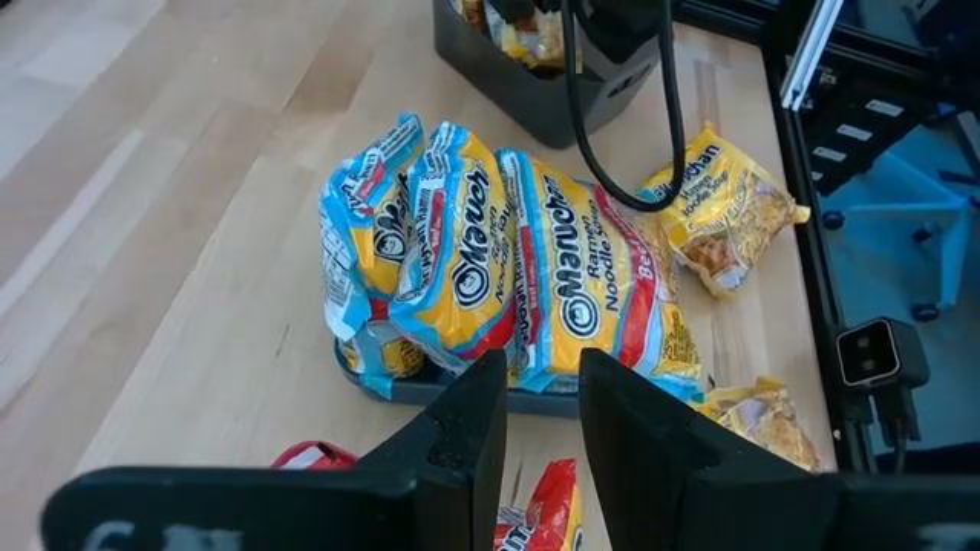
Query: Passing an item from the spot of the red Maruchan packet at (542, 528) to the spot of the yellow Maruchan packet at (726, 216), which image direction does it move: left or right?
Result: right
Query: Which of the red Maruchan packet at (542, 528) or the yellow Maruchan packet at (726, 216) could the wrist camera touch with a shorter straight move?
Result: the red Maruchan packet
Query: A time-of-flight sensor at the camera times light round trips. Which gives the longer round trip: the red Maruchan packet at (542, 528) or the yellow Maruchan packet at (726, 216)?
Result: the yellow Maruchan packet
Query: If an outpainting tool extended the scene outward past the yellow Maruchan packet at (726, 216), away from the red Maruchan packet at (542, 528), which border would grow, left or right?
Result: right
